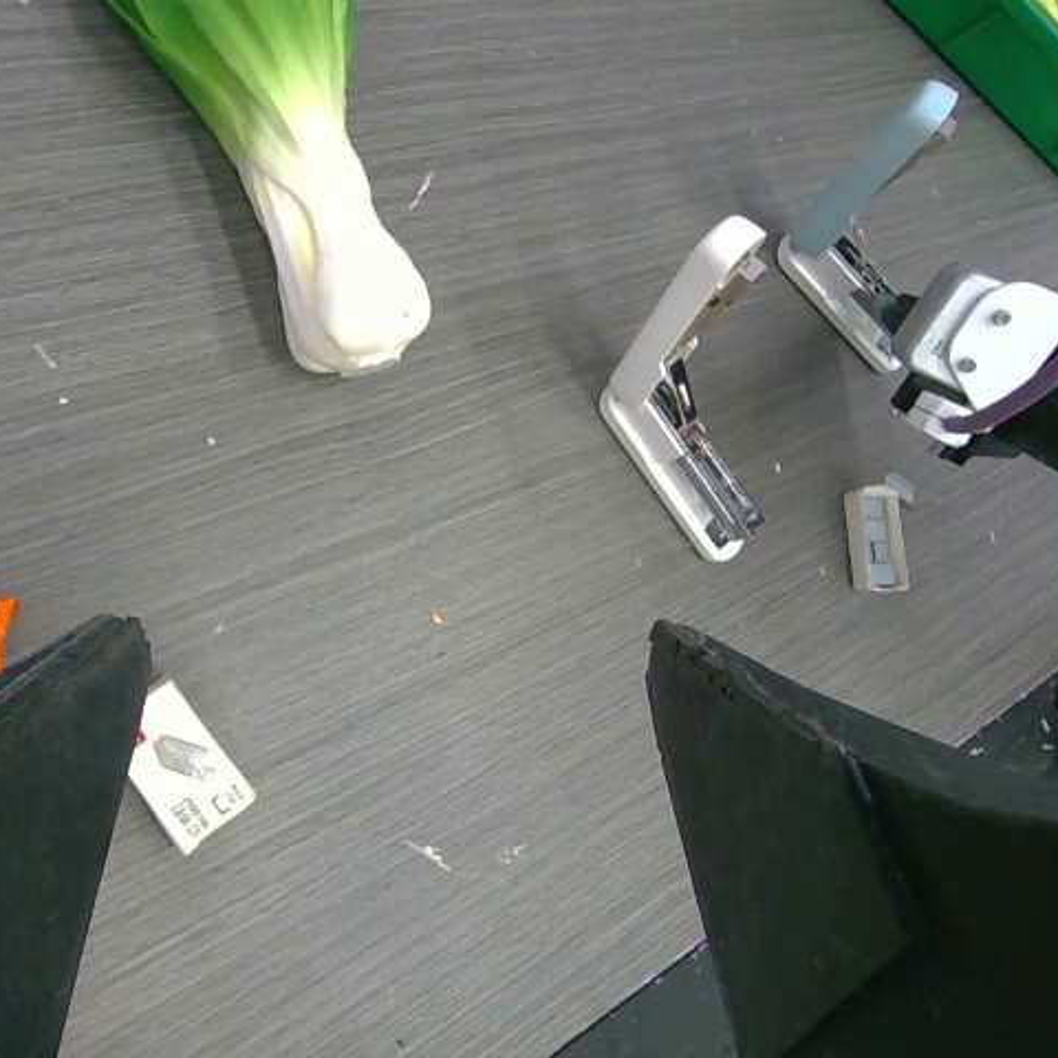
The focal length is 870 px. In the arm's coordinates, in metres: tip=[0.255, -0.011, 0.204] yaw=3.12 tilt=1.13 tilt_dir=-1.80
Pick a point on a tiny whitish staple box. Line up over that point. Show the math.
Tiny whitish staple box: pixel (184, 772)
Spot straight below the gripper: (194, 681)
Offset right in the image ≈ -0.005 m
Offset up in the image ≈ -0.031 m
Image right, in the arm's axes = (cos(yaw), sin(yaw)) = (cos(3.12), sin(3.12)) = (-1.000, 0.022)
Image up, in the arm's axes = (-sin(yaw), cos(yaw)) = (-0.022, -1.000)
Move = offset right × image right + offset up × image up = -0.005 × (-1.000, 0.022) + (-0.031) × (-0.022, -1.000) = (0.006, 0.031) m
Goal = tip + move = (0.255, -0.011) + (0.006, 0.031) = (0.261, 0.020) m
Length of the move = √(0.006² + 0.031²) = 0.032 m
Lined up already (within 0.02 m)? 0.032 ≥ 0.02, so no
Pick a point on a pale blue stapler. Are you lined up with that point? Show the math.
Pale blue stapler: pixel (821, 254)
Spot straight below the gripper: (194, 681)
Offset right in the image ≈ 0.324 m
Offset up in the image ≈ 0.234 m
Image right, in the arm's axes = (cos(yaw), sin(yaw)) = (cos(3.12), sin(3.12)) = (-1.000, 0.022)
Image up, in the arm's axes = (-sin(yaw), cos(yaw)) = (-0.022, -1.000)
Move = offset right × image right + offset up × image up = 0.324 × (-1.000, 0.022) + 0.234 × (-0.022, -1.000) = (-0.329, -0.227) m
Goal = tip + move = (0.255, -0.011) + (-0.329, -0.227) = (-0.074, -0.238) m
Length of the move = √((-0.329)² + (-0.227)²) = 0.400 m
Lined up (within 0.02 m)? 0.400 ≥ 0.02, so no
